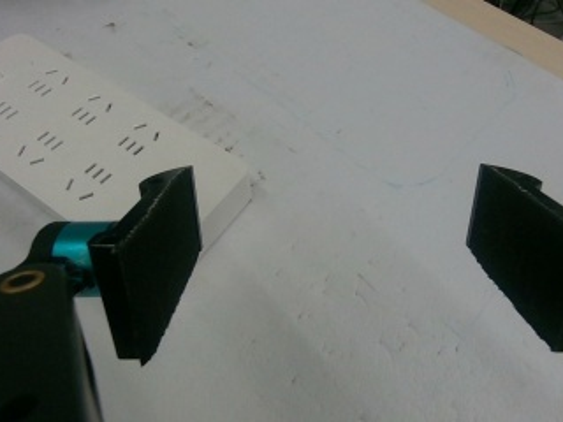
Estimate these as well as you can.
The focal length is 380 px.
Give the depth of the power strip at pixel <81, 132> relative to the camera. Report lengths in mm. around 240 millimetres
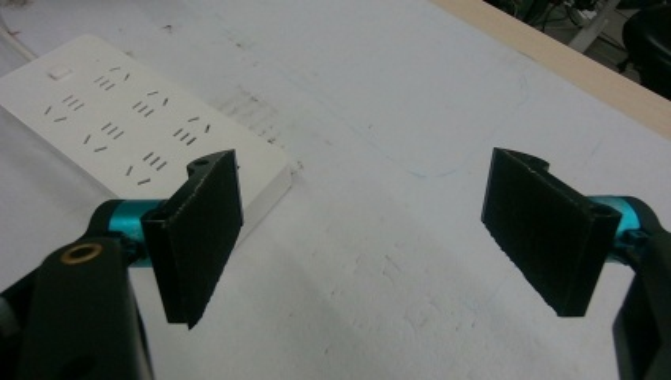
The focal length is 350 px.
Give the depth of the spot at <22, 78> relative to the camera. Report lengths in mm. around 249 millimetres
